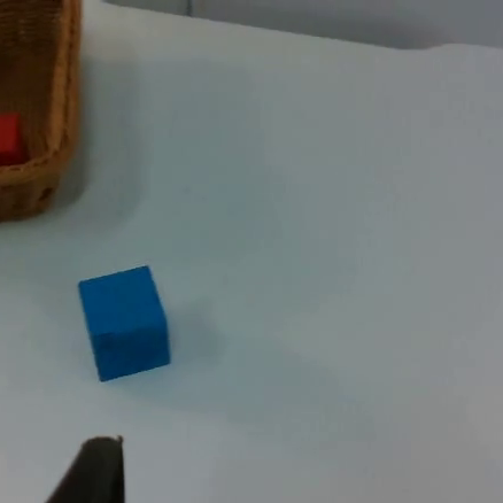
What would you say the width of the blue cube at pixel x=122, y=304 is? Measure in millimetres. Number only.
48
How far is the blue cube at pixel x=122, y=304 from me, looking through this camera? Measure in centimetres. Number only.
44.2
